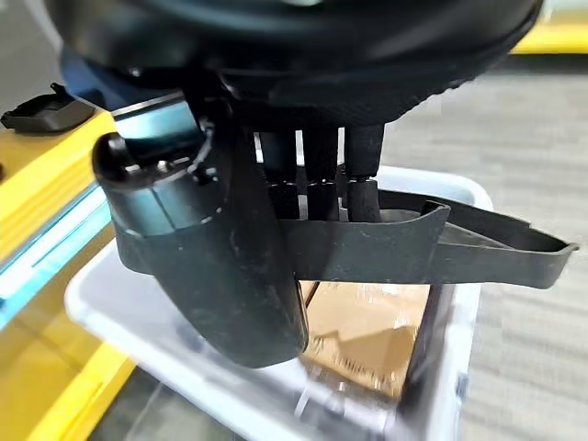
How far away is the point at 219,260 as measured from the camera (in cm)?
7.2

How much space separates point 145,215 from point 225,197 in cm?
1.7

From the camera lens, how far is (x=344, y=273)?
0.335 feet

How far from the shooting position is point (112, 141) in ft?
0.201

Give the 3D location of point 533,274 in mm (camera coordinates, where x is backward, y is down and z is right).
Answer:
(-123, 20, 107)

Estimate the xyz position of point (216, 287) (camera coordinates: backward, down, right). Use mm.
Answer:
(-79, 17, -22)

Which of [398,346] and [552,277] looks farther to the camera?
[398,346]

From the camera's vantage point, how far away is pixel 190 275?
0.244 feet

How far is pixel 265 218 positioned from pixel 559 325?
34.75 inches

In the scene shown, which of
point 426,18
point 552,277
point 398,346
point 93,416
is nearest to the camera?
point 426,18

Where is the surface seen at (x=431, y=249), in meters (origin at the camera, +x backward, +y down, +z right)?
(-0.098, 0.007, 0.049)

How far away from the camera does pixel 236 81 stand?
0.171ft

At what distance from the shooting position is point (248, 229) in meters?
0.072

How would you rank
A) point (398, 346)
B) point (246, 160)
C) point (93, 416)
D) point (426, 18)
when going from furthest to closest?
point (93, 416)
point (398, 346)
point (246, 160)
point (426, 18)

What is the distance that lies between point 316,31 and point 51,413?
0.808 m

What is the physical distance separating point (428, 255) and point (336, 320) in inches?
11.37

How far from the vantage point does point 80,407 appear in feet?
1.792

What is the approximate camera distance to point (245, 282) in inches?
3.18

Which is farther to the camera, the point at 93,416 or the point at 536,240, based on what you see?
the point at 93,416

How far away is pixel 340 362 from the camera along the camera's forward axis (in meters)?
0.331

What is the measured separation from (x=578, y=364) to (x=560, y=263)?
728mm

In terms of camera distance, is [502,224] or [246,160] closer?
[246,160]
